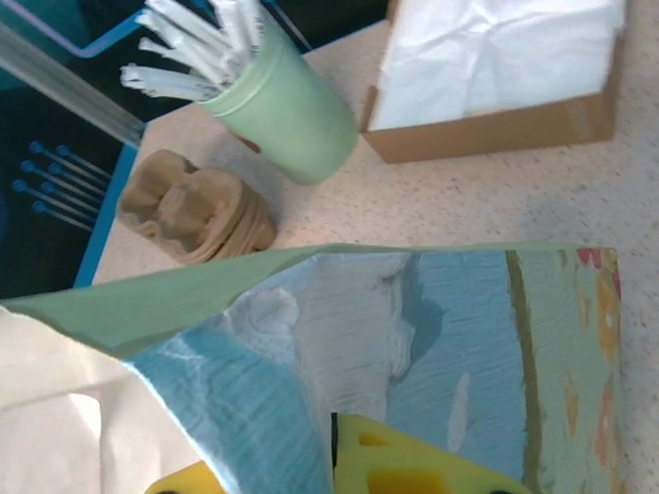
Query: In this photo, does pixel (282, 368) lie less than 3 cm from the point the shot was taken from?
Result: no
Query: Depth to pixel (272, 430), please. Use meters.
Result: It's 0.063 m away.
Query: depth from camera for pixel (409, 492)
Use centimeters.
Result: About 7.1 cm.
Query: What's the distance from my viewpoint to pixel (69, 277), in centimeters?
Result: That's 82.1 cm.
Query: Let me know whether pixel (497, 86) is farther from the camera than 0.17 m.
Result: yes
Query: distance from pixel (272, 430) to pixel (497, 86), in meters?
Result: About 0.396 m apart.
